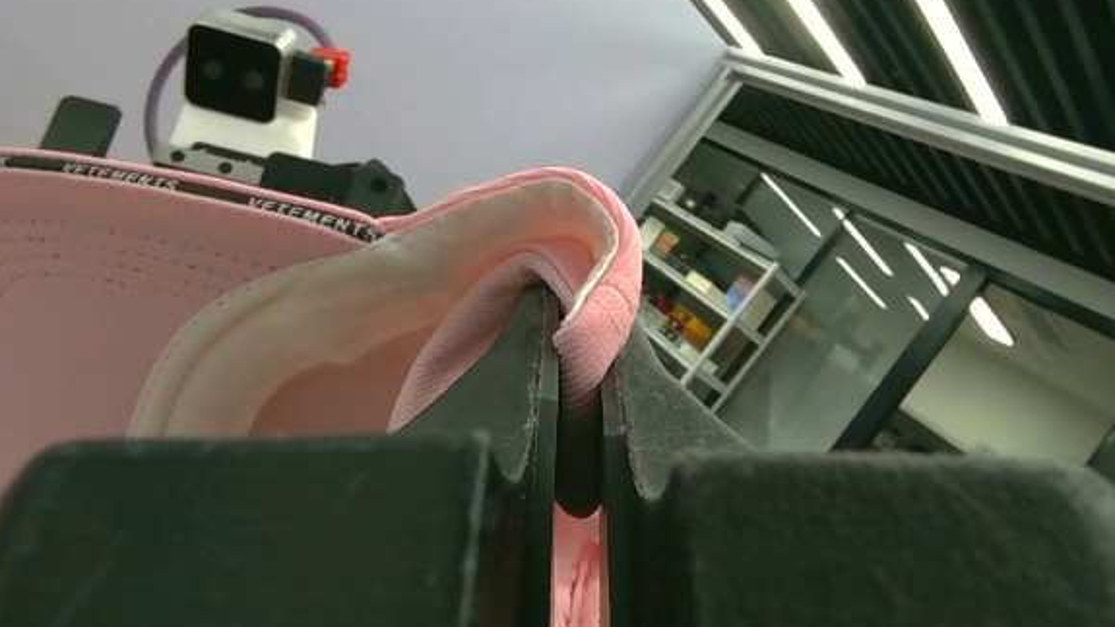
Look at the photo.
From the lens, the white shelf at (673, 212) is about 4.797 metres away.
